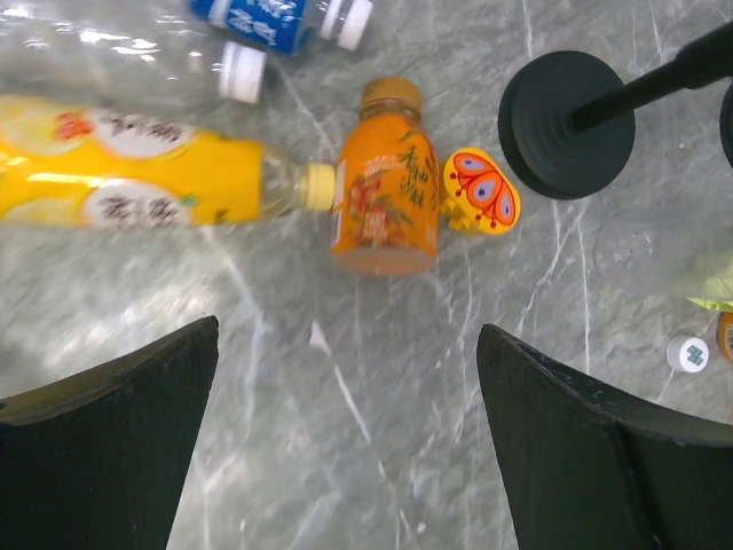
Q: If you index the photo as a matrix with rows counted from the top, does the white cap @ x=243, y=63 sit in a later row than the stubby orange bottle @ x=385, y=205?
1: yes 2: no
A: 2
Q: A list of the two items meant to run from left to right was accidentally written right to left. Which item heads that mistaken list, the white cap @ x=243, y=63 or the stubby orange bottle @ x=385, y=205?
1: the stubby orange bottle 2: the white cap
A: 1
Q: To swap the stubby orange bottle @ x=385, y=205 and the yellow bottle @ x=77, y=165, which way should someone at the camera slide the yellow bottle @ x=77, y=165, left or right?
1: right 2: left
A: 1
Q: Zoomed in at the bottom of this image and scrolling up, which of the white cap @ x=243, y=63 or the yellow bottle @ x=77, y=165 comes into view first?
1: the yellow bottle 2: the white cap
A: 1
